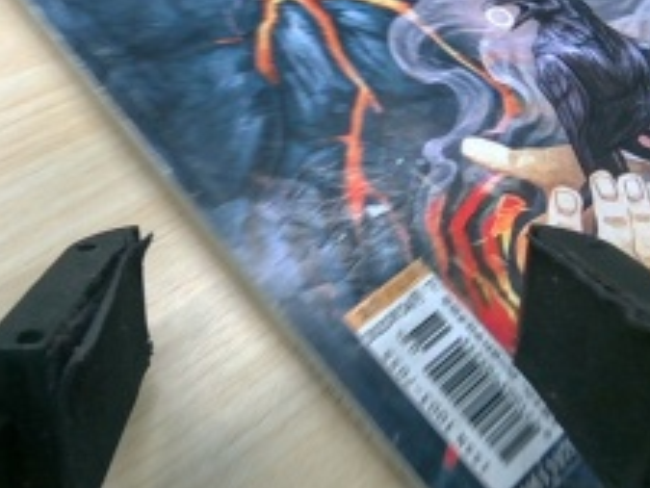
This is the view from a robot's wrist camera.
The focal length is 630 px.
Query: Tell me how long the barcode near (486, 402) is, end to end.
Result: ~2.1cm
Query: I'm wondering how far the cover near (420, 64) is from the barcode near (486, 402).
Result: ~7.8cm
